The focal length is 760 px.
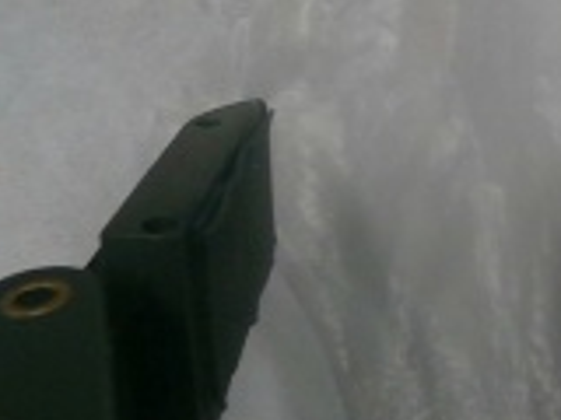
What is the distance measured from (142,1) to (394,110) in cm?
5.0

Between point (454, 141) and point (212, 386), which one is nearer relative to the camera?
point (212, 386)

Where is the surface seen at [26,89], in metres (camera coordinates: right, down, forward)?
(-0.042, -0.021, 0.134)

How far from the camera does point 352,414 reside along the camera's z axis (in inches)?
4.17

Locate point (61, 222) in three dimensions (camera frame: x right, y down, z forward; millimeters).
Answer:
(-33, 2, 124)

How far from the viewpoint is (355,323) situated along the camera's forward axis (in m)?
0.11

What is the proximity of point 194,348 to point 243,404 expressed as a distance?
1.55 inches

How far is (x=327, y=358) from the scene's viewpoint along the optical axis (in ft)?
0.36

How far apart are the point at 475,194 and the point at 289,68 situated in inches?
1.49

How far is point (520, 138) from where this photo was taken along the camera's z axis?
11.6 centimetres

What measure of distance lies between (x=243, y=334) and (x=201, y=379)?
1.1 centimetres

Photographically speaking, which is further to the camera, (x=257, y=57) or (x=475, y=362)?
(x=257, y=57)

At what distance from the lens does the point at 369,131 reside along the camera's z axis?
121mm

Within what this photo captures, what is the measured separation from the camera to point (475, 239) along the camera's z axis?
0.11 m

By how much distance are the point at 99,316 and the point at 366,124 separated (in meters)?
0.07

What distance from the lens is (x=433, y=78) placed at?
122 millimetres

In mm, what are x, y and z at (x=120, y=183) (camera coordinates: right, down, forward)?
(-24, -4, 125)

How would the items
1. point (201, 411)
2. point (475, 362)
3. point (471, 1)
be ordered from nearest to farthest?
point (201, 411) → point (475, 362) → point (471, 1)

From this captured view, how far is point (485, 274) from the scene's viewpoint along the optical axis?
10.9 centimetres

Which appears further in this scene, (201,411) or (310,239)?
(310,239)

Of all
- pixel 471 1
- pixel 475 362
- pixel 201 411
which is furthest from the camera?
pixel 471 1

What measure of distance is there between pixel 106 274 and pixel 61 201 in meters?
0.06

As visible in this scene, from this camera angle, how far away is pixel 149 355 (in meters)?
0.07
